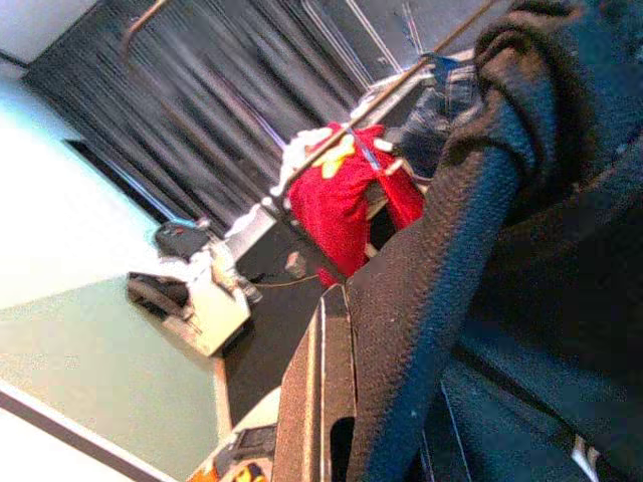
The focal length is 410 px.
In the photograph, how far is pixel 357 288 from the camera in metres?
0.085

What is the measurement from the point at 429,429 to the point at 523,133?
1.87 inches

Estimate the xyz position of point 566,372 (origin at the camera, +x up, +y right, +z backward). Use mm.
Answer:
(-31, 57, -95)

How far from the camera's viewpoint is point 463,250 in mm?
60

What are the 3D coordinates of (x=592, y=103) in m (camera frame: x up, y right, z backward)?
(0.021, 0.040, -0.061)

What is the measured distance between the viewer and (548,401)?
0.096 metres

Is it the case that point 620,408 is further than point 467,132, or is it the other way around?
point 620,408

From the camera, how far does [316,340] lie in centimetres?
7.8

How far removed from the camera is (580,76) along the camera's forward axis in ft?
0.201

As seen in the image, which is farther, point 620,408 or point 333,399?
point 620,408

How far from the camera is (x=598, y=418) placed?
9.2 centimetres

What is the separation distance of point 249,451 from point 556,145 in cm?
124.9

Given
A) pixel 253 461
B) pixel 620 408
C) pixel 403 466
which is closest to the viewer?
pixel 403 466

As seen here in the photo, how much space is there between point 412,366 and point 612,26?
0.059m

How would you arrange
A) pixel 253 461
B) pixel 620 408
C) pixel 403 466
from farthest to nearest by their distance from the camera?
1. pixel 253 461
2. pixel 620 408
3. pixel 403 466

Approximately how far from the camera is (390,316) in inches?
2.59

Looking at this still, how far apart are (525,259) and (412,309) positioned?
29 millimetres

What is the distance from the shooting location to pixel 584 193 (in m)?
0.064

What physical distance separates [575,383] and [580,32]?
76 mm

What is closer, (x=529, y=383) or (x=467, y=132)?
(x=467, y=132)

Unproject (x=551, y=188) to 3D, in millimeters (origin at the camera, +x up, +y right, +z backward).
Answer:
(9, 38, -67)

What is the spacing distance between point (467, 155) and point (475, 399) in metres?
0.053

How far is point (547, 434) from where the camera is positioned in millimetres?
88
